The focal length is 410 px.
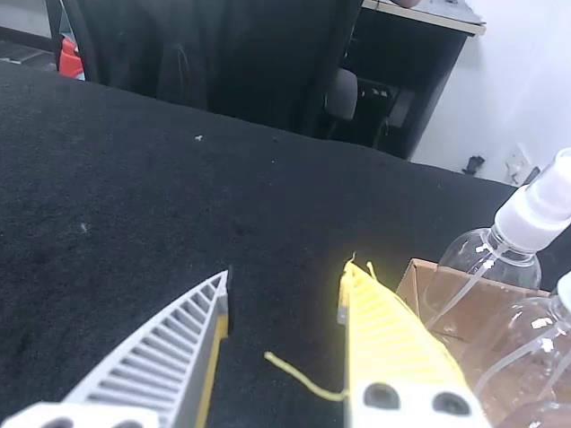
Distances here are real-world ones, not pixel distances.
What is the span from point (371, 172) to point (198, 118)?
0.766 ft

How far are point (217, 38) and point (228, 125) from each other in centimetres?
18.1

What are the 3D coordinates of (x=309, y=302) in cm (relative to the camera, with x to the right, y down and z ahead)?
(1.9, 7.2, 33.4)

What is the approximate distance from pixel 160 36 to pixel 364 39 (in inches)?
44.36

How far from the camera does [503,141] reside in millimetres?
1749

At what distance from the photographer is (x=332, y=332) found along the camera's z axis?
31.8 centimetres

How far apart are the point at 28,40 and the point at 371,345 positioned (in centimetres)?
238.9

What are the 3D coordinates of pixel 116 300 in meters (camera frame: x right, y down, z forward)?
(-0.124, 0.063, 0.297)

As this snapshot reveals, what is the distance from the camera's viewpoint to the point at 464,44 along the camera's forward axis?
1.611m

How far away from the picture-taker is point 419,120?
5.758 ft

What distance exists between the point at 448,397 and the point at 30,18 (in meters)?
2.368

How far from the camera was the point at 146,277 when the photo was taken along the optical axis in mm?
319

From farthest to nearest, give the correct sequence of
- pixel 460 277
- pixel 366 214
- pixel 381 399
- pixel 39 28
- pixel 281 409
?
pixel 39 28 > pixel 366 214 > pixel 281 409 > pixel 460 277 > pixel 381 399

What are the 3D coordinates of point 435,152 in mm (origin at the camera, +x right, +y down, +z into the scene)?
(694, -282, 1906)

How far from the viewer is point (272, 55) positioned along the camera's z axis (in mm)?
652

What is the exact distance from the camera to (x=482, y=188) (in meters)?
0.531

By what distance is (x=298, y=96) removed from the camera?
70.6cm

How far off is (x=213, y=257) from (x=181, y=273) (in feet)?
0.107

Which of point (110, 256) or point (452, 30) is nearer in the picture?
point (110, 256)

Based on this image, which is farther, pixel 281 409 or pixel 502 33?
pixel 502 33

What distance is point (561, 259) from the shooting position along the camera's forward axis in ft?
1.373

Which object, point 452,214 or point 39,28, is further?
point 39,28

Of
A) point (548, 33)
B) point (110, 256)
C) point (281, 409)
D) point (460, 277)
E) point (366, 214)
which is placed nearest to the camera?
point (460, 277)
